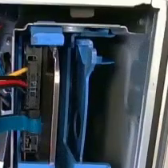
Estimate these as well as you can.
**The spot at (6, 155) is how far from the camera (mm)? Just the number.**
245

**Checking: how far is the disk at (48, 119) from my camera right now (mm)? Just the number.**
177

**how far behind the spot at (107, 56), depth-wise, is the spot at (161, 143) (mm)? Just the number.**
157

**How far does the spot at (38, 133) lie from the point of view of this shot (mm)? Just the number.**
176

